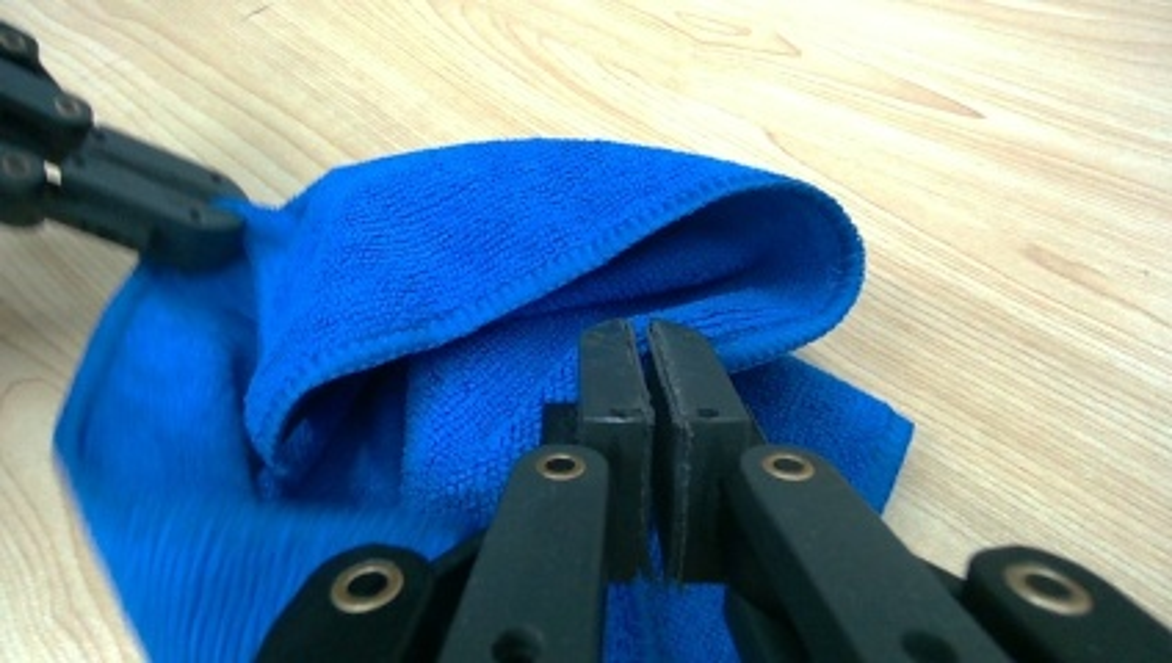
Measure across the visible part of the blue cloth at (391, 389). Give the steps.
True size: about 15.1 cm
Edge pixels: (68, 467), (861, 278)
Apparent size = sqrt((861 - 68)^2 + (467 - 278)^2) = 815 px
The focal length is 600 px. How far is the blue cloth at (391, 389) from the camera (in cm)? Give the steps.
Depth = focal length * true size / apparent size = 600 * 15.1 / 815 = 11.1 cm
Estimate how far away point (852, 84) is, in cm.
23.0
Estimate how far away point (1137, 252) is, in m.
0.175
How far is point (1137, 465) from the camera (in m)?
0.142
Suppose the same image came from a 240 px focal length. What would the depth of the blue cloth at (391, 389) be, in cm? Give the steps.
Depth = focal length * true size / apparent size = 240 * 15.1 / 815 = 4.4 cm
